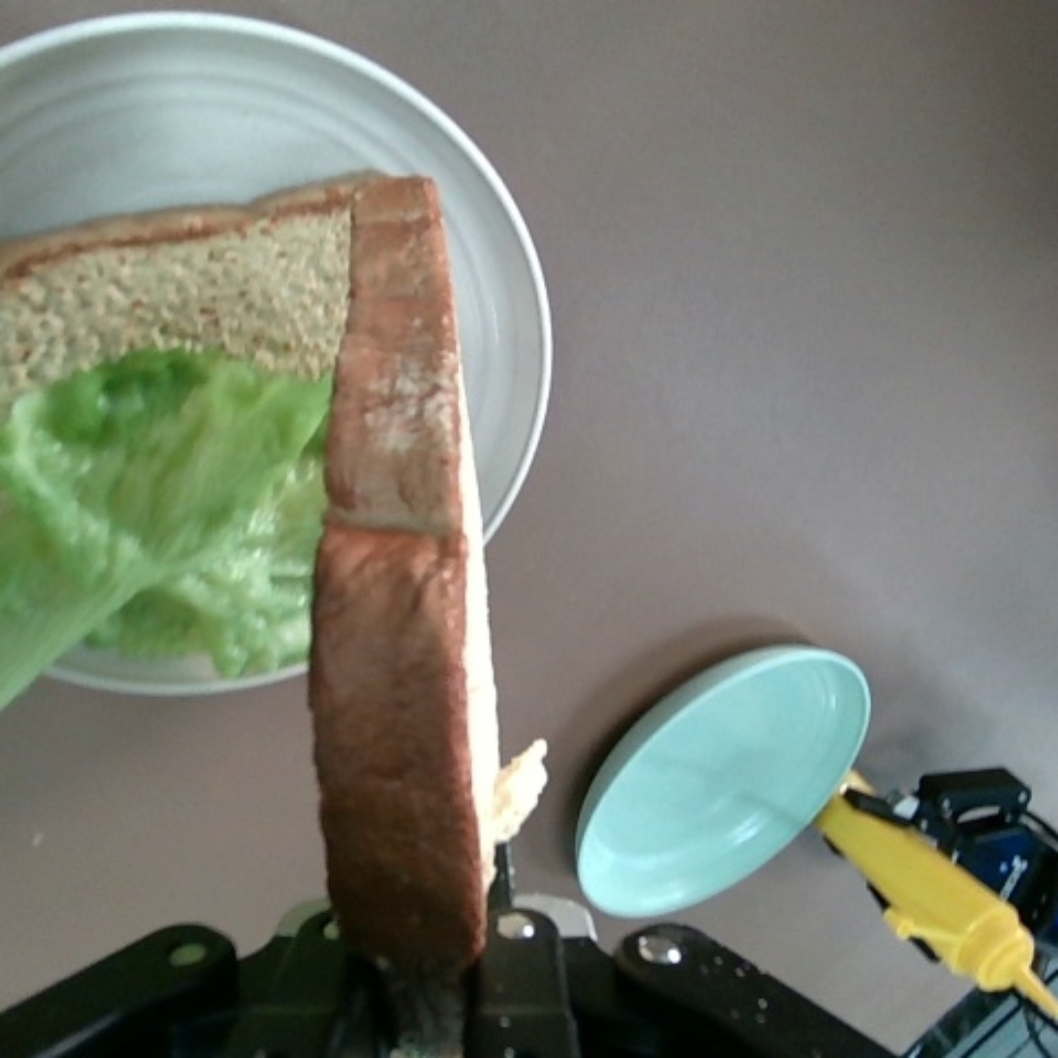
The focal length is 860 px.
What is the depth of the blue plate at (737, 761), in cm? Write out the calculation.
Physical size ~ 19.5 cm
Edge pixels: (581, 881), (861, 670)
Apparent size = sqrt((861 - 581)**2 + (881 - 670)**2) = 351 px
Depth = focal length * physical size / apparent size = 860 * 19.5 / 351 = 47.8 cm
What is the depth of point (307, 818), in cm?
38.1
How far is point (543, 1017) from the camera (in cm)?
9.0
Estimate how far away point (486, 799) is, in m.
0.12
